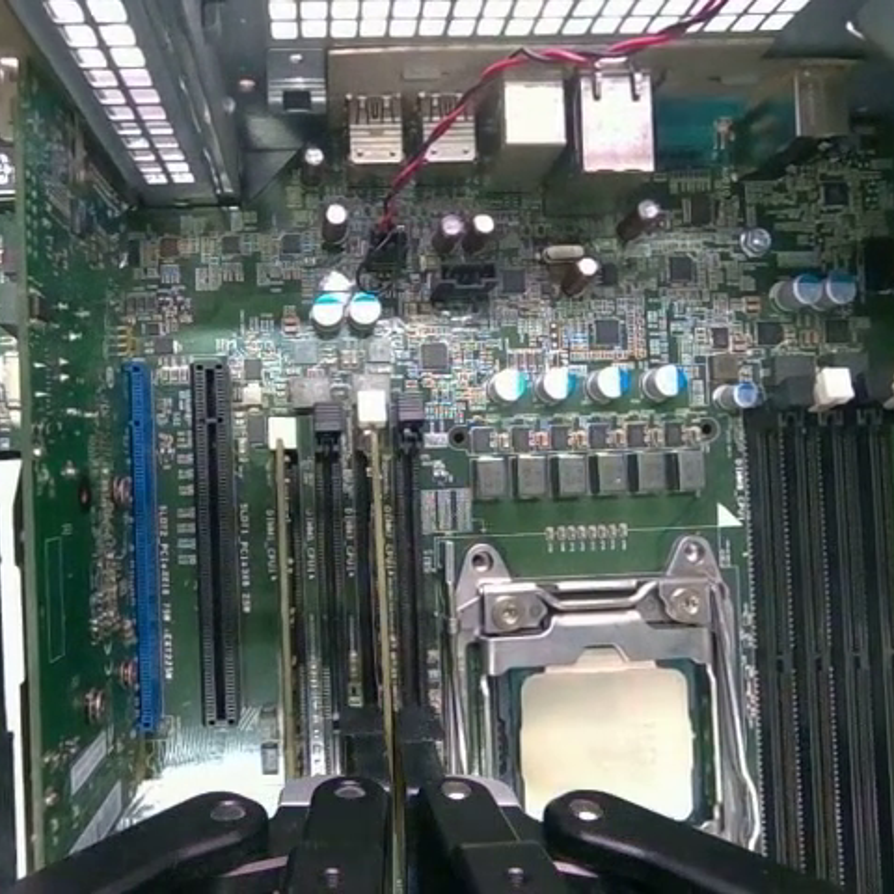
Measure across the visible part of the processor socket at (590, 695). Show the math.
Real span ≈ 7.7 cm
Edges: (445, 699), (741, 691)
Span in pixels = √((741 - 445)² + (699 - 691)²) = 296 px
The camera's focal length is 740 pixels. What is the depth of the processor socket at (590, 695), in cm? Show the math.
Depth = focal length · real span / span in pixels = 740 · 7.7 / 296 = 19.2 cm
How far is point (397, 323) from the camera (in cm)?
19.3
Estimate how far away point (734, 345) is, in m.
0.195
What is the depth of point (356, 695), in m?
0.188
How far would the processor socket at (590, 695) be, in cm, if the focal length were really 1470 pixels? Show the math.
Depth = focal length · real span / span in pixels = 1470 · 7.7 / 296 = 38.2 cm
